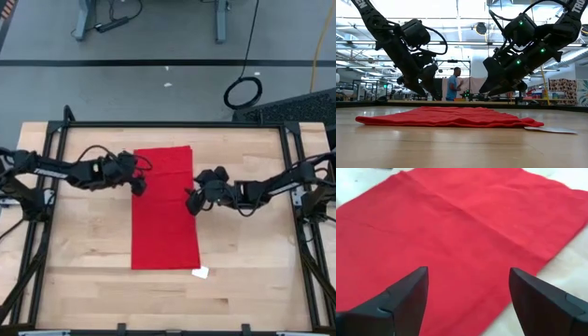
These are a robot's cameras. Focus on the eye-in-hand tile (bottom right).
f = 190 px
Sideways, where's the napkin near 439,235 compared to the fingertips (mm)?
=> Roughly 25 millimeters to the left.
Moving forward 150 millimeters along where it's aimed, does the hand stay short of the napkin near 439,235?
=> nope
